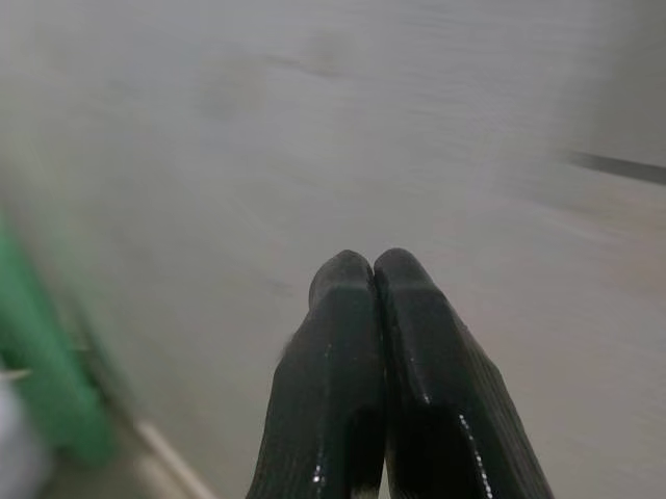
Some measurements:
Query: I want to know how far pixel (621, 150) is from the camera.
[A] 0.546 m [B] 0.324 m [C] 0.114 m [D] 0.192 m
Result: [D]
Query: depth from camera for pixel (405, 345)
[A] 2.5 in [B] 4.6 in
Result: [A]
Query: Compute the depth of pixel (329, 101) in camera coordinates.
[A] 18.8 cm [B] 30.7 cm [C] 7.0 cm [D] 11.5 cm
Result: [B]
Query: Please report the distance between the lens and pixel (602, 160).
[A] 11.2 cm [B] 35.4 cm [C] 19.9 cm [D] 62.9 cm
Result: [C]
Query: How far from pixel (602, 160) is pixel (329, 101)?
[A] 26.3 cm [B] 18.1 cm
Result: [B]
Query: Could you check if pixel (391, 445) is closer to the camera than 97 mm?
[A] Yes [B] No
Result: [A]
